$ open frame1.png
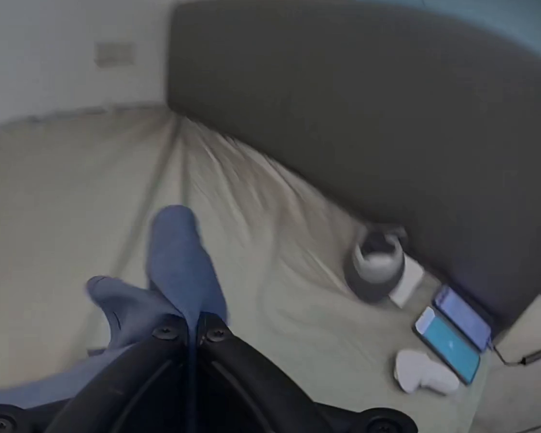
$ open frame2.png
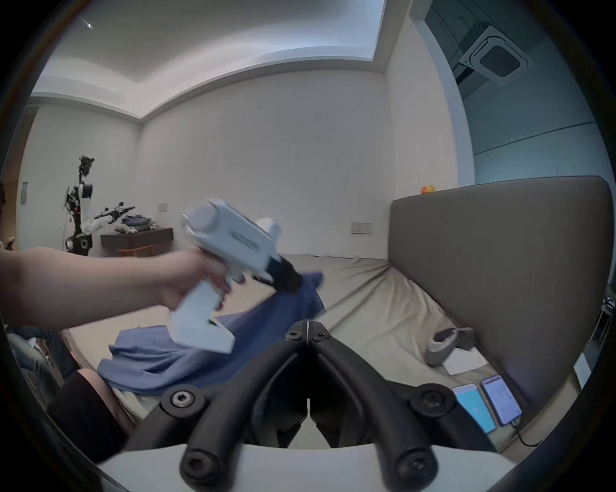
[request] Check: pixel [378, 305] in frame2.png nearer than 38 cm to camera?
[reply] No
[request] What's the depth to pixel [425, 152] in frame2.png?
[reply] 82.6 cm
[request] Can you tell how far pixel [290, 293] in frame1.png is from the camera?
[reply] 41.9 cm
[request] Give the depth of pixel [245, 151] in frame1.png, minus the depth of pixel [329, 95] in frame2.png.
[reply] -46.1 cm
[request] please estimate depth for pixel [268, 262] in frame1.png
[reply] 46.4 cm
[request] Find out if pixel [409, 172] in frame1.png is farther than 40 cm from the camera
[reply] Yes
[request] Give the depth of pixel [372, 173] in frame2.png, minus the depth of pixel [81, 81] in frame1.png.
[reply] 54.3 cm
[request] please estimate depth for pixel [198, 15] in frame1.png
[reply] 78.9 cm
